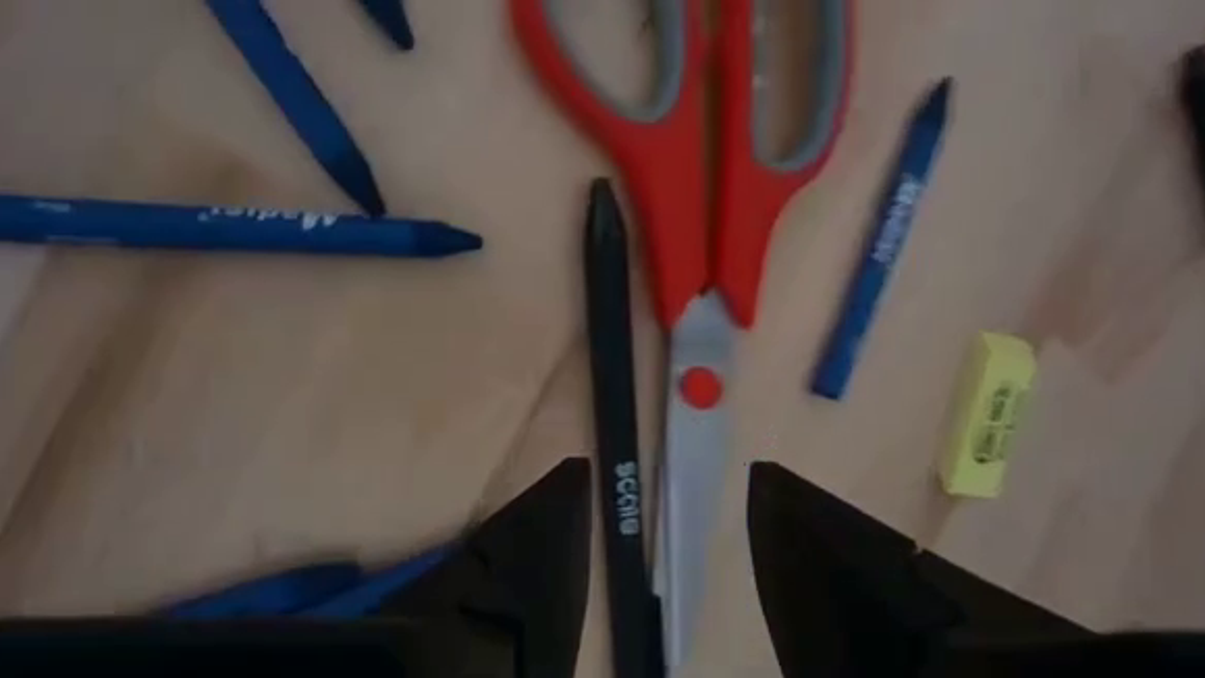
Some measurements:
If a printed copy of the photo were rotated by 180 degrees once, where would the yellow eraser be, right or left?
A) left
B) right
A) left
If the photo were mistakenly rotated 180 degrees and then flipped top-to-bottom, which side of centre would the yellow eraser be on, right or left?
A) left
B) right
A) left
